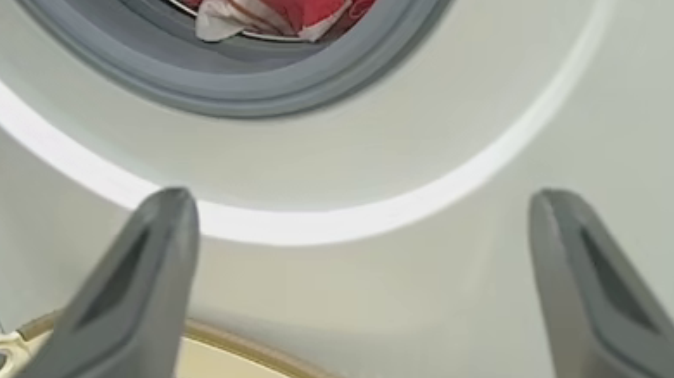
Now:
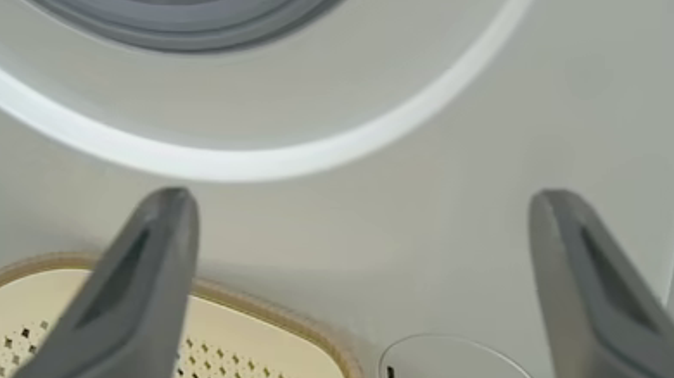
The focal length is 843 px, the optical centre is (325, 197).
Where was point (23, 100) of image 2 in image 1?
[71, 157]
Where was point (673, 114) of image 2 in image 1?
out of view
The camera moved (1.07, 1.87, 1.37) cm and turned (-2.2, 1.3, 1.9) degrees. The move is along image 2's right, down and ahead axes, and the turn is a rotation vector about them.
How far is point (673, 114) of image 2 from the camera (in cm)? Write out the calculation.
In image 1: out of view, so can't triangulate
Depth by eye: about 37.4 cm
